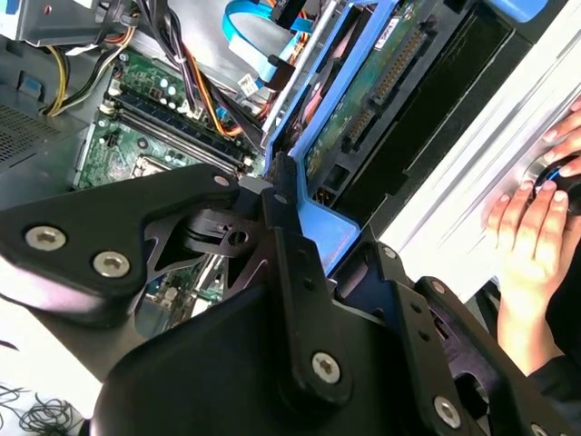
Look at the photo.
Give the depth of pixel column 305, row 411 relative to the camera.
Maybe 0.060 metres.
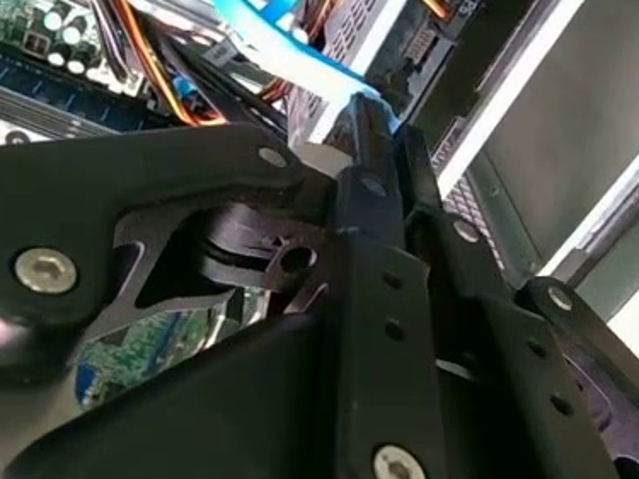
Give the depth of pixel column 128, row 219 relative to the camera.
Maybe 0.086 metres.
